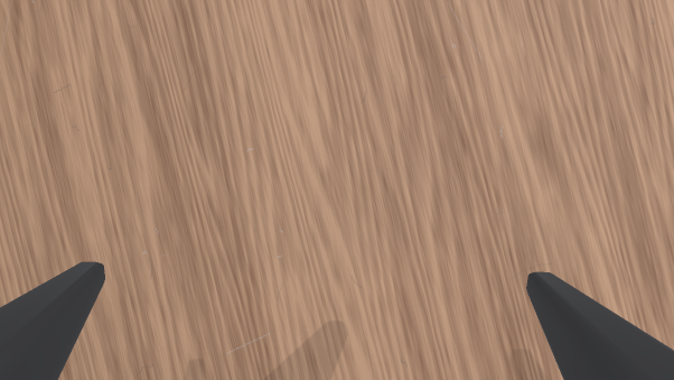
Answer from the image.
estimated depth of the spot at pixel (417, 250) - 207 millimetres
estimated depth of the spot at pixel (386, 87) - 207 millimetres
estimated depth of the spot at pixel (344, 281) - 211 millimetres
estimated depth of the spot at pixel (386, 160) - 208 millimetres
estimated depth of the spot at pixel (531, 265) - 201 millimetres
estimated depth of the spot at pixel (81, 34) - 223 millimetres
